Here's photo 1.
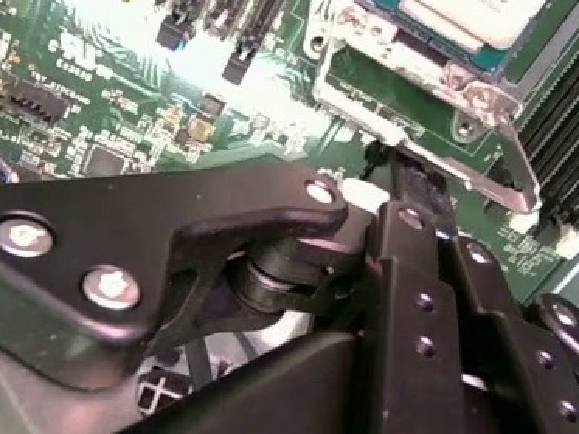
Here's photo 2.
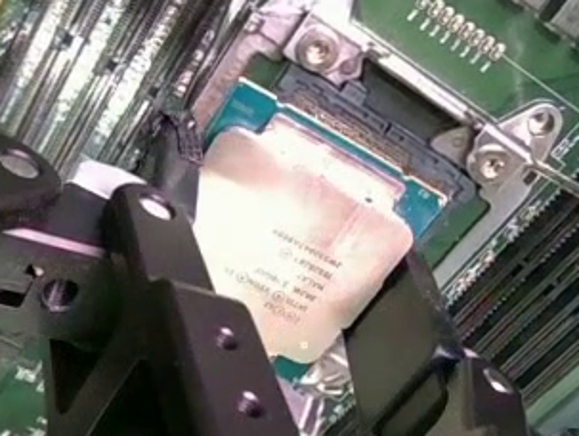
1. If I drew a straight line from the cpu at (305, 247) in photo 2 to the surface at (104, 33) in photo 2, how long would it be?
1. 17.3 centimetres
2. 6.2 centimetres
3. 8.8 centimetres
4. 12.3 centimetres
2.
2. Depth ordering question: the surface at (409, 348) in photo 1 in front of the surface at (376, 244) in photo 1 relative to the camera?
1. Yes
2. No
1.
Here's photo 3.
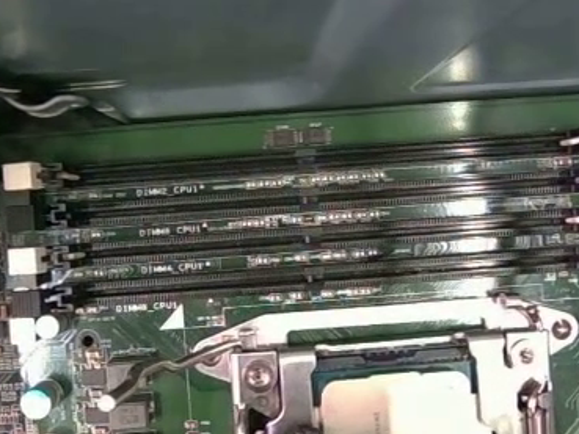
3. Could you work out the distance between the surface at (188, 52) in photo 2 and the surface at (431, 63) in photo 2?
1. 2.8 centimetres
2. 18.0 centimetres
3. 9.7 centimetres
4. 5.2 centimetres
4.
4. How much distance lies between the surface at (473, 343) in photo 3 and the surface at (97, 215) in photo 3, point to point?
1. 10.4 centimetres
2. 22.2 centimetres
1.
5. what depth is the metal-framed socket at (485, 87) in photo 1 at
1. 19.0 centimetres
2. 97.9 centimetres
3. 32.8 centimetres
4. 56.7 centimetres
1.
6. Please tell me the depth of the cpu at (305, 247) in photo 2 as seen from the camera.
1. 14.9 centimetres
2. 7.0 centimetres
1.
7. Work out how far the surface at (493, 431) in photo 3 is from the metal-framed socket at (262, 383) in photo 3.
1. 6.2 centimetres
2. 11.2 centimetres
1.
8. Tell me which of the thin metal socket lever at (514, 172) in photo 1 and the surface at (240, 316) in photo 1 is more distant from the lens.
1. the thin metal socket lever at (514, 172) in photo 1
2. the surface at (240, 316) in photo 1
1.
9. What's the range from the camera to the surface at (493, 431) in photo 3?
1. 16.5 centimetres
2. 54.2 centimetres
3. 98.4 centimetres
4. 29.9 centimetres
1.
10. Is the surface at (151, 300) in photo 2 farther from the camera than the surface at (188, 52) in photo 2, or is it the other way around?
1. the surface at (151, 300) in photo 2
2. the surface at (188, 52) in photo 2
2.
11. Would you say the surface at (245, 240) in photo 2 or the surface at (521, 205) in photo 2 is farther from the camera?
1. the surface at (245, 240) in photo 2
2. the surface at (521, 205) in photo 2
2.
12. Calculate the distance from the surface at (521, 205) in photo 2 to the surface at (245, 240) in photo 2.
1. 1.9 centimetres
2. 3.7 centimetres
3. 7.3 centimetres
3.
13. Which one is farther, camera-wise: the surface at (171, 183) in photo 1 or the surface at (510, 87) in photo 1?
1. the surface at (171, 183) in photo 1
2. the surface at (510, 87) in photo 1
2.
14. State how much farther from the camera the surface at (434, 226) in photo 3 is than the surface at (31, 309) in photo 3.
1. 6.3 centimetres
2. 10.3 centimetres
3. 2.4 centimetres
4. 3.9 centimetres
3.
